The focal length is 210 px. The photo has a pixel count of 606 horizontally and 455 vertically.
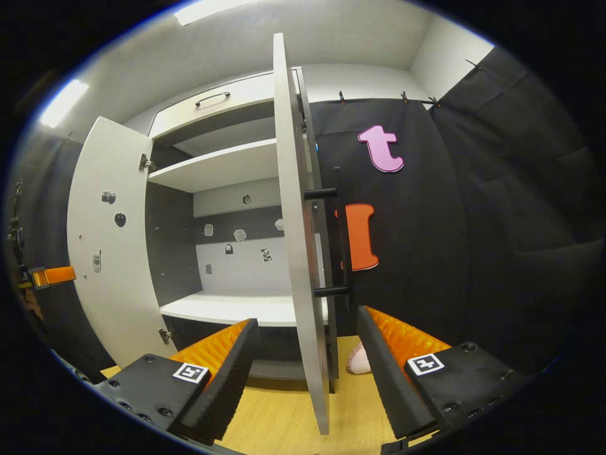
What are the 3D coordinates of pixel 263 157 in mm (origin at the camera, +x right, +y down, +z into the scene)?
(-80, -162, 382)

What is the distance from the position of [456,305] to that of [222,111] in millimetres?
928

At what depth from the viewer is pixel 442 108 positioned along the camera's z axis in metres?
0.513

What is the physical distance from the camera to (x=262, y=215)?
49.5cm

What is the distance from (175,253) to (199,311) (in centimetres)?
19.3

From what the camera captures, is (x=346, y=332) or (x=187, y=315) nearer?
(x=187, y=315)

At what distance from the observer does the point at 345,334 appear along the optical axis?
23.01 inches

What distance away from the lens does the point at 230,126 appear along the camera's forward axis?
1.320ft

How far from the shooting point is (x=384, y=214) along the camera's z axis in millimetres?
572

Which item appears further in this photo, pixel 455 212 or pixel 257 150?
pixel 455 212

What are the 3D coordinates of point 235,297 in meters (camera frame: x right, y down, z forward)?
(-0.163, 0.190, 0.438)

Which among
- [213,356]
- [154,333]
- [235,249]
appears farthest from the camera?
[235,249]

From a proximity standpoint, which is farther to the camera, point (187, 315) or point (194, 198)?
point (194, 198)

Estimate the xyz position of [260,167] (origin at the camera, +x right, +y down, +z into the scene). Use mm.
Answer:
(-96, -153, 432)

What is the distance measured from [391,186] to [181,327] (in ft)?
2.468

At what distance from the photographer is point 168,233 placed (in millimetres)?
428

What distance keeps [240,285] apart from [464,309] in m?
0.757

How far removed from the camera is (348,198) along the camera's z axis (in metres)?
0.594

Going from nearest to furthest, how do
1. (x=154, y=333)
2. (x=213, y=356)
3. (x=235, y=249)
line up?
(x=213, y=356)
(x=154, y=333)
(x=235, y=249)

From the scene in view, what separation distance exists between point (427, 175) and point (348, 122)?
341 millimetres

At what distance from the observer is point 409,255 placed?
55.1cm

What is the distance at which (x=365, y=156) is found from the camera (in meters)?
0.595

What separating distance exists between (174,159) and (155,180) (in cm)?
9.8
